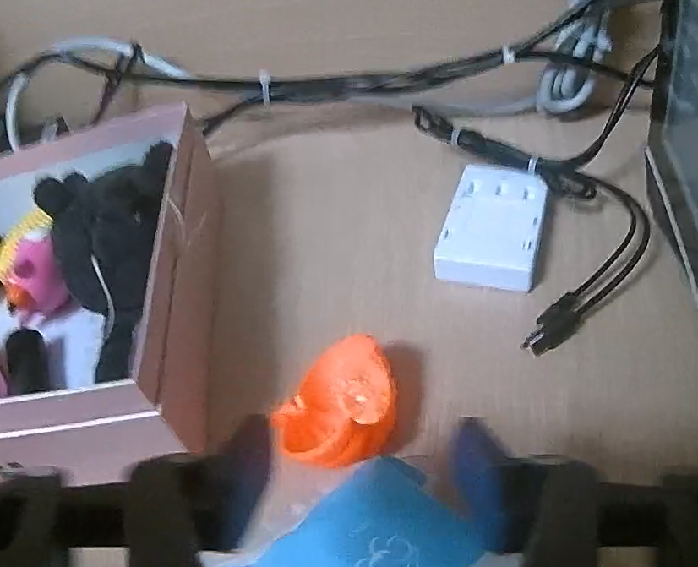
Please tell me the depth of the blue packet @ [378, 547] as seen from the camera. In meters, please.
0.174 m
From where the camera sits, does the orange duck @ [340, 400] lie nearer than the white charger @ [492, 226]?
Yes
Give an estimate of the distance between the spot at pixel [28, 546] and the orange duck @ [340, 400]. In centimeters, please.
17.5 cm
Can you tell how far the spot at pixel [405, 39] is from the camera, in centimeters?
37.1 cm
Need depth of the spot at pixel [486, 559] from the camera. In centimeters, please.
16.6 cm
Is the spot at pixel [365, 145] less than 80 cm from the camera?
Yes
